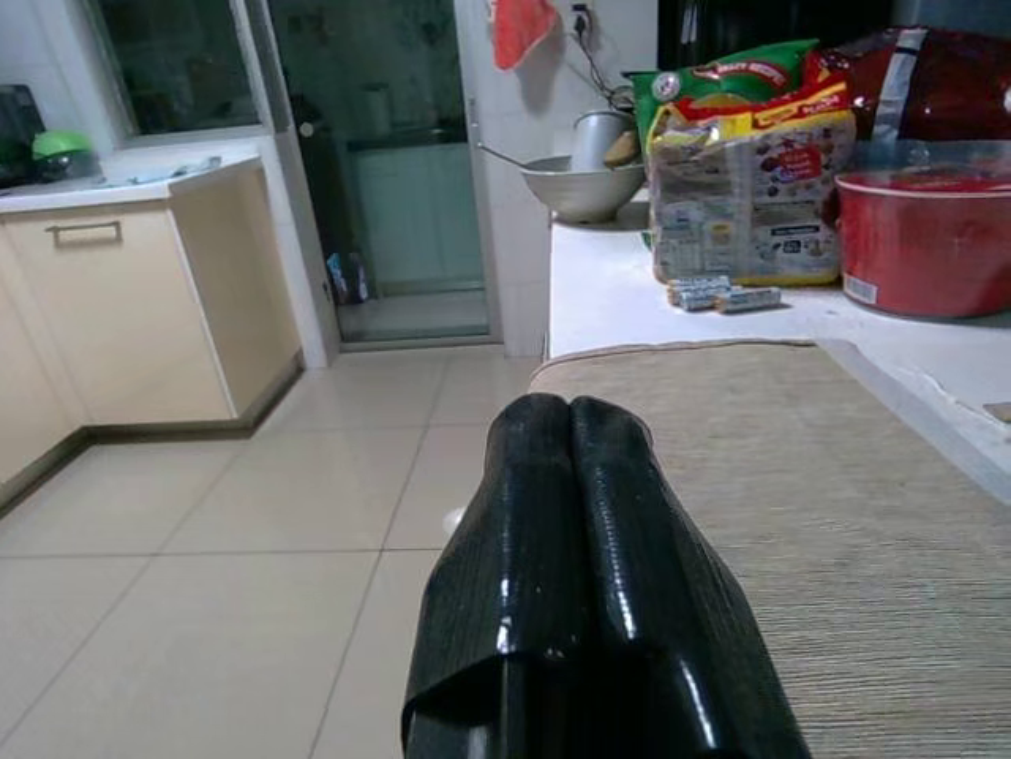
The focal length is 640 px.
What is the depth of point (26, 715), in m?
1.061
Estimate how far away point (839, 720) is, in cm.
17.5
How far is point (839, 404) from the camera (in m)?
0.332
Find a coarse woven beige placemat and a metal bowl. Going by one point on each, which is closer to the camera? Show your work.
Coarse woven beige placemat: at (864, 549), depth ≈ 23.4 cm
Metal bowl: at (580, 196), depth ≈ 72.4 cm
Depths: 23.4 < 72.4
Closer to the camera: coarse woven beige placemat
